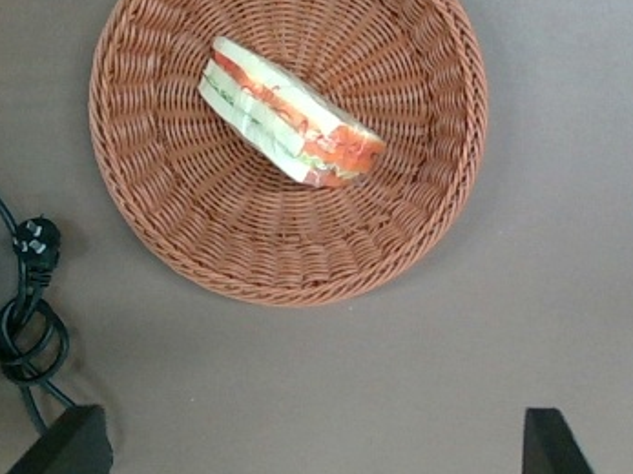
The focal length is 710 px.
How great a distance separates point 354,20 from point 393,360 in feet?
0.937

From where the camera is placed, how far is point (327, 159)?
0.459 meters

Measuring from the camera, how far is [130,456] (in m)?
0.645

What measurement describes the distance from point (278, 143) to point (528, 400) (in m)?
0.331

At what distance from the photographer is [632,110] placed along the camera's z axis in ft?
1.830

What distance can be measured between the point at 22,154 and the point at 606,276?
0.496 metres

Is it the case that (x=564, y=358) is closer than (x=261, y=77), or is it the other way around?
(x=261, y=77)

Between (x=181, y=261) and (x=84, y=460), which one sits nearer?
(x=84, y=460)

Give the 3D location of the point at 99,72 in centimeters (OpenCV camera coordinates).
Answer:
(-15.7, -12.0, 52.0)

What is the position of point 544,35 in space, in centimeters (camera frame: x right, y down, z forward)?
(18.4, -16.3, 54.9)

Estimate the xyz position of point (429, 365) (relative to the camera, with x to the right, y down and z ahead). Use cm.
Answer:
(9.9, 11.0, 61.3)

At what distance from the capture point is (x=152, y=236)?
1.785ft

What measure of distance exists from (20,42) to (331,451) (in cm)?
42.8

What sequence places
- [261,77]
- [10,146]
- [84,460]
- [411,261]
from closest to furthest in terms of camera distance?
[84,460]
[261,77]
[411,261]
[10,146]

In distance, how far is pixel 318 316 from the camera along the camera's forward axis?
1.996 ft

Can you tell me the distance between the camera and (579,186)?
57.4 cm

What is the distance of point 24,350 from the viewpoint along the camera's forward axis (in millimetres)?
627

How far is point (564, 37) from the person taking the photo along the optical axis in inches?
21.58

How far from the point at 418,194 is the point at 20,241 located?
0.316m

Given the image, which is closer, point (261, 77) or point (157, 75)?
point (261, 77)

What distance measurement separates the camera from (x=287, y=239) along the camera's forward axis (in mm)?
581

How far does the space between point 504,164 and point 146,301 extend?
0.321 meters

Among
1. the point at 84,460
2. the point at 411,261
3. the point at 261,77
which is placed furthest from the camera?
the point at 411,261
